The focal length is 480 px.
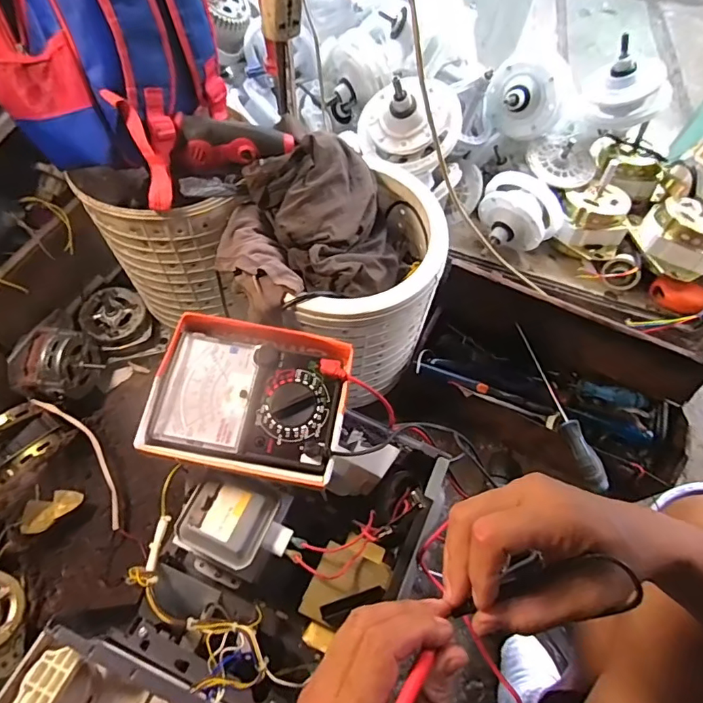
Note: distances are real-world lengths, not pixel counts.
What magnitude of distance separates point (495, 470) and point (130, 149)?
735mm

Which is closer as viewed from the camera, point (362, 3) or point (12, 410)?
point (12, 410)

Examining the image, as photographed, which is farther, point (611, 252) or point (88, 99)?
point (611, 252)

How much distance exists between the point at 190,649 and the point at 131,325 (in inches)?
23.56

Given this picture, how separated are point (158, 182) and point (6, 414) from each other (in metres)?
0.46

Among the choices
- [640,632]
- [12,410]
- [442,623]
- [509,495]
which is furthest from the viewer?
[12,410]

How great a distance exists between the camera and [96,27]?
52.2 centimetres

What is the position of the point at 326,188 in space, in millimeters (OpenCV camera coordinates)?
(-34, -217, 640)

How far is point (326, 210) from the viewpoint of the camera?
0.64 metres

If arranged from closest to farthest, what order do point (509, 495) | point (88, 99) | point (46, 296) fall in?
point (509, 495)
point (88, 99)
point (46, 296)

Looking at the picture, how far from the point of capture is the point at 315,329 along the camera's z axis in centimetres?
62.7

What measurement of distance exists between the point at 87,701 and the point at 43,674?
0.05 meters

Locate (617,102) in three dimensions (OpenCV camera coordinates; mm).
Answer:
(465, -435, 840)

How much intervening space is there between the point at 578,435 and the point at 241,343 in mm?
581

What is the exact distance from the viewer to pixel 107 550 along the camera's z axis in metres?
0.77

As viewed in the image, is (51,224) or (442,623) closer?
(442,623)

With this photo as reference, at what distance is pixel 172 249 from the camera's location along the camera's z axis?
2.233 ft

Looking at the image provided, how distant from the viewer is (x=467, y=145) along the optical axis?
874 mm

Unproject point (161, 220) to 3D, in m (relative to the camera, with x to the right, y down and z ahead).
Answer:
(-0.250, -0.172, 0.631)

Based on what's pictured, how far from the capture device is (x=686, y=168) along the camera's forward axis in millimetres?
824

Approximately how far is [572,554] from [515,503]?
3.9cm

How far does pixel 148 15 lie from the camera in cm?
54.5

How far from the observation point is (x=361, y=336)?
635 millimetres
